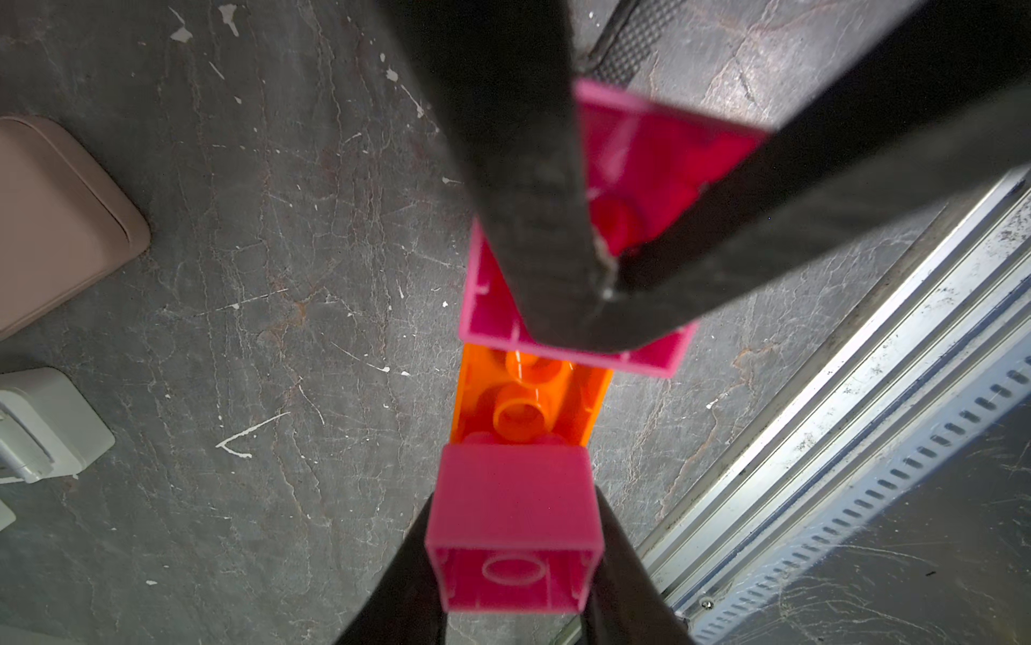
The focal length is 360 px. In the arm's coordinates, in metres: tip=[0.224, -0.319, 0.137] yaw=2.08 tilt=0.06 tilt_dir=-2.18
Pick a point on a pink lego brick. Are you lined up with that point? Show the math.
Pink lego brick: pixel (513, 531)
Going straight down, the gripper lands at: (520, 308)
Gap right in the picture ~ 0.001 m
Gap up in the picture ~ 0.026 m, after correcting for the viewing angle (in raw pixels, the point is below the landing spot)
Picture right, in the arm's axes = (cos(yaw), sin(yaw)) = (cos(2.08), sin(2.08)) = (-0.487, 0.873)
Picture up, in the arm's axes = (-sin(yaw), cos(yaw)) = (-0.873, -0.487)
Move = gap right * picture right + gap up * picture up = 0.001 * (-0.487, 0.873) + 0.026 * (-0.873, -0.487) = (-0.023, -0.012) m
Goal = tip + move = (0.224, -0.319) + (-0.023, -0.012) = (0.201, -0.331) m
Length of the move = sqrt((-0.023)**2 + (-0.012)**2) = 0.026 m
Lined up (within 0.02 m)? 0.026 >= 0.02, so no
